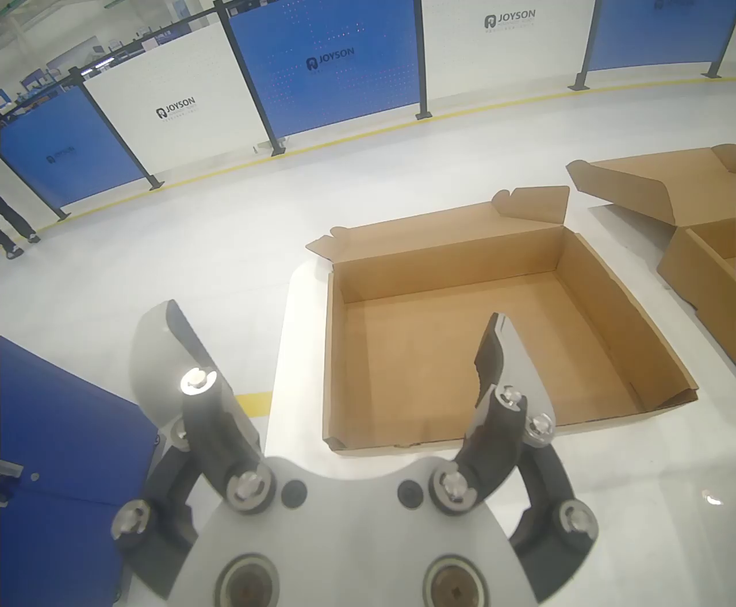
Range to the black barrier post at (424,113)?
About 265.5 centimeters.
